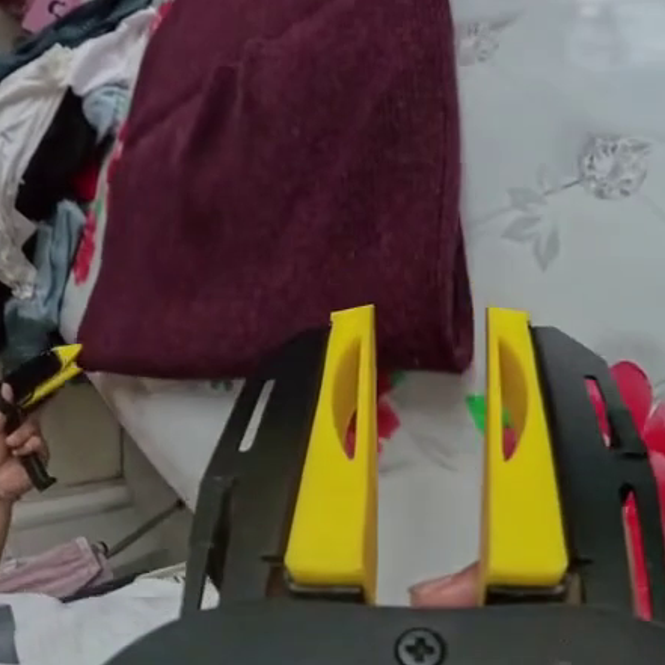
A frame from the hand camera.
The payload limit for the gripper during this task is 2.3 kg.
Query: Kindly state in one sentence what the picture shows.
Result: The picture shows a yellow and black gripper approaching a folded maroon cloth on a floral-patterned surface, with assorted clothing nearby.
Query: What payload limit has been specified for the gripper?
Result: 2.3 kg
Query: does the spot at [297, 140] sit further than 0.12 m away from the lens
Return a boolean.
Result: true
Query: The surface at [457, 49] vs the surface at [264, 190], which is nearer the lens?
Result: the surface at [457, 49]
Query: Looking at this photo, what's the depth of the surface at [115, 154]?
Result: approx. 0.592 m
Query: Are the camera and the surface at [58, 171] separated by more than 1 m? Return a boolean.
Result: false
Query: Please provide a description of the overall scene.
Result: A gripper with yellow jaws is held open in front of a folded dark maroon cloth on a light surface decorated with flowers. A jumble of clothing lies to the left, where a hand is also holding another yellow and black device. More fabric is visible at the lower left.
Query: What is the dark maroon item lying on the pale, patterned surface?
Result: It is a folded piece of fabric.
